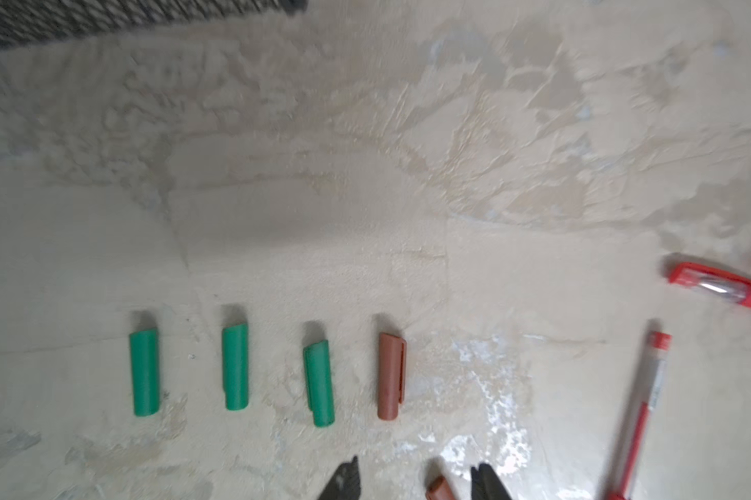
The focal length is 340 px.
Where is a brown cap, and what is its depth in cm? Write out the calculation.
Pixel: (391, 344)
Endpoints: (390, 420), (392, 335)
Apparent size = √((392 - 390)² + (420 - 335)²) = 85 px
Real size ≈ 4.1 cm
Distance from the camera = focal length × real size / apparent size = 340 × 4.1 / 85 = 16.4 cm
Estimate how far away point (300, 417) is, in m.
0.184
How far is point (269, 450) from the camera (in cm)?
18.5
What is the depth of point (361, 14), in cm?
17.4
